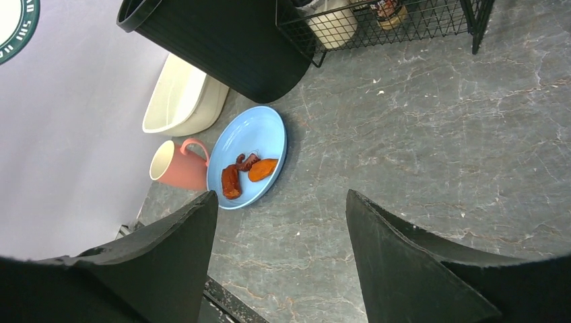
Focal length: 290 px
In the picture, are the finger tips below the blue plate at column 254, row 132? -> yes
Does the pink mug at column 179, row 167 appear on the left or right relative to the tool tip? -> left
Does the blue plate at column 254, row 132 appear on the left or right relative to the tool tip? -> left
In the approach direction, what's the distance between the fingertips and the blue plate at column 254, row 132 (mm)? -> approx. 317 mm
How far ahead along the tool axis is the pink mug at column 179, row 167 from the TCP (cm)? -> approx. 25.5 cm
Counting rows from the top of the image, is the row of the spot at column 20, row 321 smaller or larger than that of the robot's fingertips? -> larger
